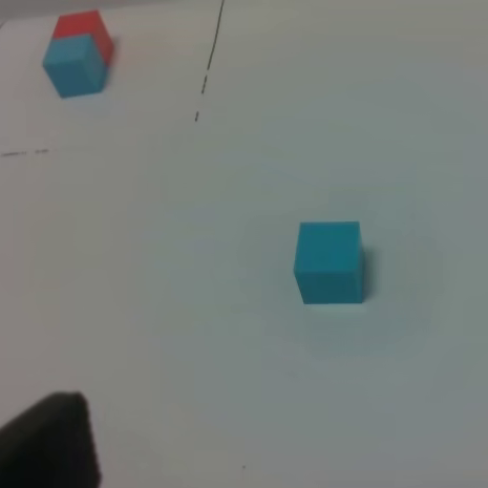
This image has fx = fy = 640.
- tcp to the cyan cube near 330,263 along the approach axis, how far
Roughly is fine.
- The cyan cube near 330,263 is 27cm ahead.
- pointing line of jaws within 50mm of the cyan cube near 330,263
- no
